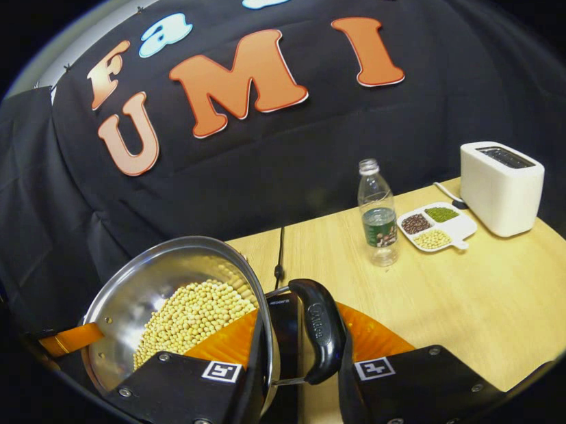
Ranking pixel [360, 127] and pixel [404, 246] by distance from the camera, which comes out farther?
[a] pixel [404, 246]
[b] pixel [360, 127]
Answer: [b]
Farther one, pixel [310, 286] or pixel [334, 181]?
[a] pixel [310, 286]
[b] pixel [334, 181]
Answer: [b]
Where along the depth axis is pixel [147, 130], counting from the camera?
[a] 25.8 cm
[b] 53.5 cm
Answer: [b]
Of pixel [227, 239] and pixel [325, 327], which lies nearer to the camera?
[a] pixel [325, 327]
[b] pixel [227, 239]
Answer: [a]
